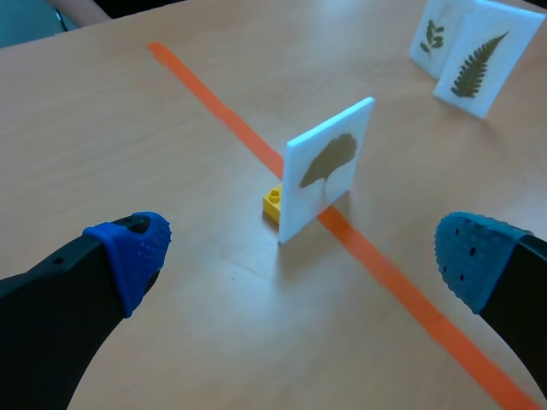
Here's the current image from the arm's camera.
Hey, which is nearer the camera, the fern cards located at <477, 64> or the spot at <67, 225>?
Answer:
The spot at <67, 225>.
Hey, which is nearer the camera, the spot at <164, 289> or the spot at <209, 184>?
Answer:
The spot at <164, 289>.
Hey, which is nearer the camera, the spot at <176, 105> or the card located at <329, 169>?
Answer:
The card located at <329, 169>.
